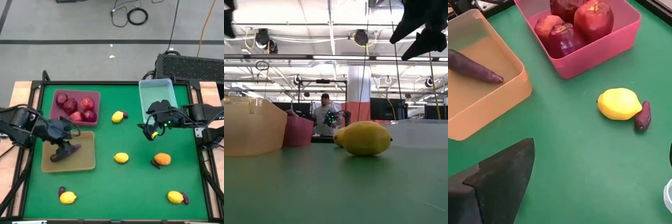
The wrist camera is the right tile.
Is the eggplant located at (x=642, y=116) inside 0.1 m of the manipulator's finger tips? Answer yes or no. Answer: No
